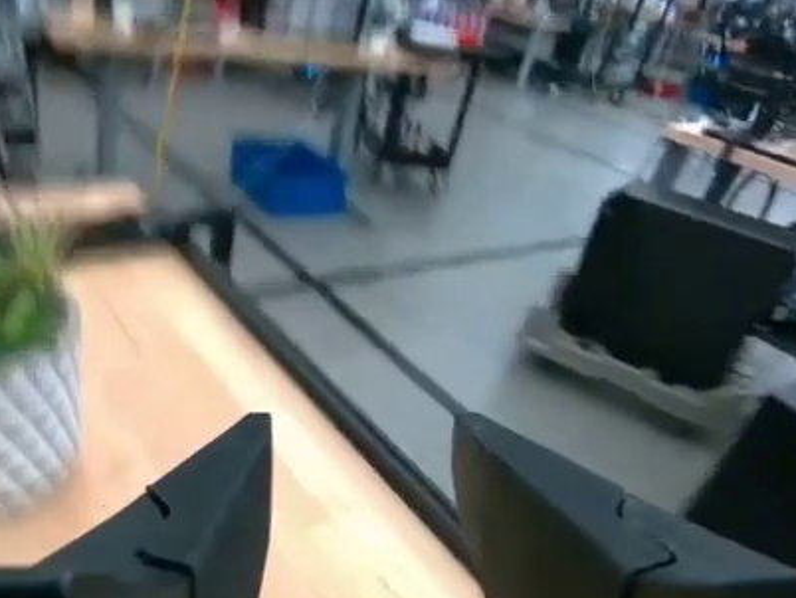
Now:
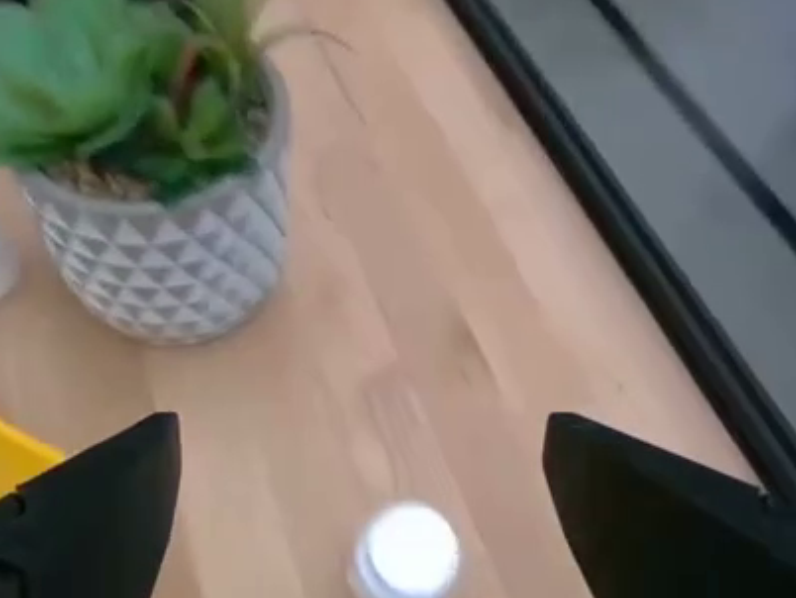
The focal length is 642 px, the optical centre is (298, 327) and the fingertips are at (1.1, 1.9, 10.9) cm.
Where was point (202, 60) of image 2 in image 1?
[19, 281]
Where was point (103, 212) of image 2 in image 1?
out of view
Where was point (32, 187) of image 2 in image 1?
out of view
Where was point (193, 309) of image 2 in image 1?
[9, 477]
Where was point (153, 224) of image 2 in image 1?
out of view
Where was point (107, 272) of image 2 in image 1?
out of view
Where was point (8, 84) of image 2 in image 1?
out of view
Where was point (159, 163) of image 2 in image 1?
out of view
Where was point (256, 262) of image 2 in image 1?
[59, 432]
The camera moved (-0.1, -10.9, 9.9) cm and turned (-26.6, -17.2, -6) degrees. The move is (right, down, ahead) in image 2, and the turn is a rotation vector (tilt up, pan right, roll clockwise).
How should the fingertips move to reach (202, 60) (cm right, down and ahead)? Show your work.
Same point in image 1: (19, 281)
Lens distortion: small
Without the rotation = (19, 281) rotated by (26.6, 17.2, 6) degrees = (227, -60)
Parallax in y = -60 - 60 = -120 px
Pixels from centre = -60 - 327 = -387 px
Depth = (focal length * move down - pixels from centre * move ahead) / parallax = (642 * (-10.9) - (-387) * 9.9) / (-120) = (-6997.8 - (-3831.3)) / (-120) = -3166.5 / (-120) = 26.4 cm
Right of the camera = (x - centre x) * depth / focal length = (202 - 298) * 26.4 / 642 = -3.9 cm
Down from the camera = (y - centre y) * depth / focal length = (60 - 327) * 26.4 / 642 = -11.0 cm
From the fingertips = (right, down, depth) - fingertips = (-3.9, -11.0, 26.4) - (1.1, 1.9, 10.9) = (-5.0, -12.9, 15.5) cm
Between the fingers? no
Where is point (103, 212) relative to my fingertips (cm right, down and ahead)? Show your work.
Same point in image 1: out of view, so can't triangulate
Depth by eye: about 25.5 cm
Right of the camera = (x - centre x) * depth / focal length = (103 - 298) * 25.5 / 642 = -7.7 cm
Down from the camera = (y - centre y) * depth / focal length = (212 - 327) * 25.5 / 642 = -4.6 cm
From the fingertips = (right, down, depth) - fingertips = (-7.7, -4.6, 25.5) - (1.1, 1.9, 10.9) = (-8.8, -6.5, 14.6) cm
Between the fingers? no
